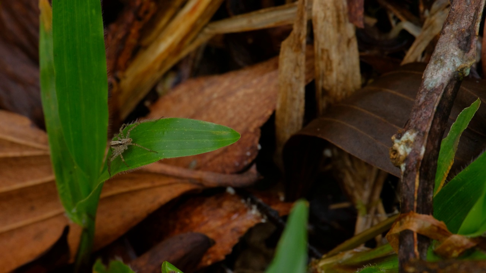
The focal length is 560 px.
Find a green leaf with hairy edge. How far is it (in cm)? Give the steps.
Pixel: (170, 141)
Edges: (108, 155), (235, 131)
Span in the image = sqrt((235 - 108)^2 + (155 - 131)^2) = 129 px
True span ≈ 3.0 cm
Depth = focal length * true span / span in the image = 560 * 3.0 / 129 = 13.0 cm
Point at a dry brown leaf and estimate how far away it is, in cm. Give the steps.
Pixel: (228, 110)
Edges: (164, 160), (313, 52)
Span in the image = sqrt((313 - 164)^2 + (160 - 52)^2) = 184 px
True span ≈ 6.1 cm
Depth = focal length * true span / span in the image = 560 * 6.1 / 184 = 18.6 cm
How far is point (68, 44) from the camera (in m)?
0.141
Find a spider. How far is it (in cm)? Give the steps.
Pixel: (122, 145)
Edges: (108, 173), (137, 122)
Span in the image = sqrt((137 - 108)^2 + (173 - 122)^2) = 59 px
True span ≈ 1.5 cm
Depth = focal length * true span / span in the image = 560 * 1.5 / 59 = 14.2 cm
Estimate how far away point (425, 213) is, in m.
0.115
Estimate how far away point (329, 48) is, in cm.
17.5
